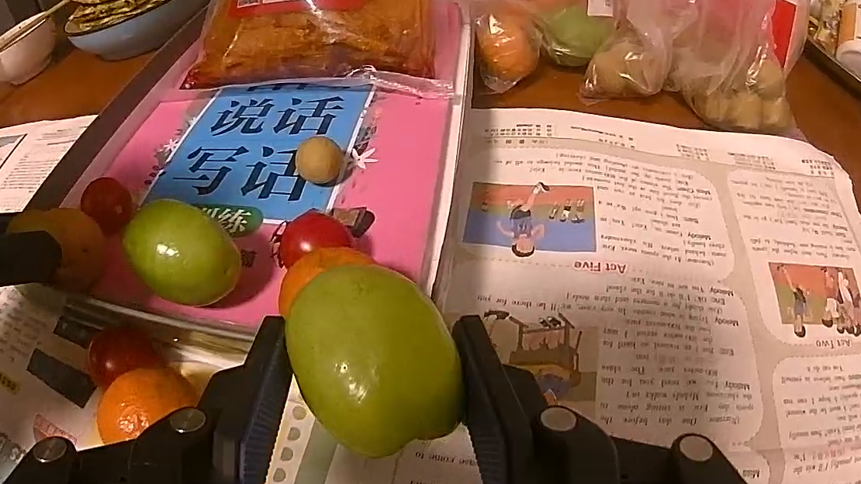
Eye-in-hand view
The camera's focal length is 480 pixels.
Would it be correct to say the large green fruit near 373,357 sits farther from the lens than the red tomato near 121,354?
no
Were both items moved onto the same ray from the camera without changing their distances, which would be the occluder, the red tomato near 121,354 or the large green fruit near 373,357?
the large green fruit
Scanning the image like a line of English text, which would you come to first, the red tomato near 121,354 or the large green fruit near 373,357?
the red tomato
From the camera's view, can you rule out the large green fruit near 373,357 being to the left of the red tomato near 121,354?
yes
